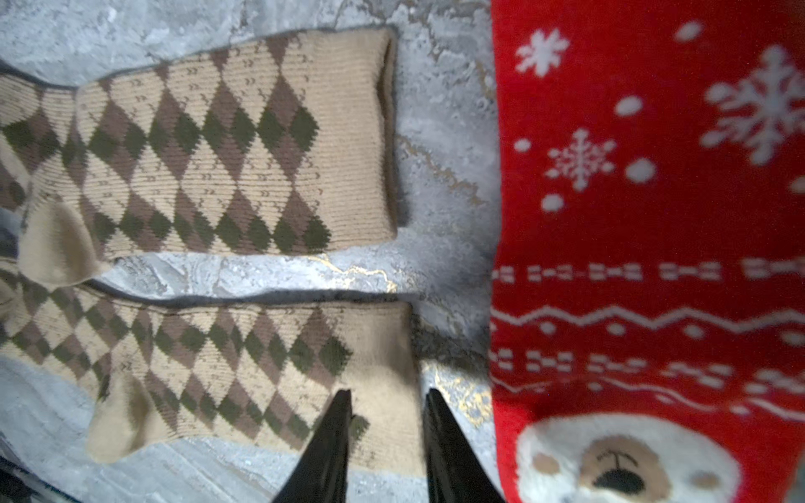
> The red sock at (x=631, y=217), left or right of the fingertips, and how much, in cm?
Looks like 6.7 cm to the right.
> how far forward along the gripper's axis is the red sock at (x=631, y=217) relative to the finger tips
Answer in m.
Roughly 0.013 m ahead of the tips.
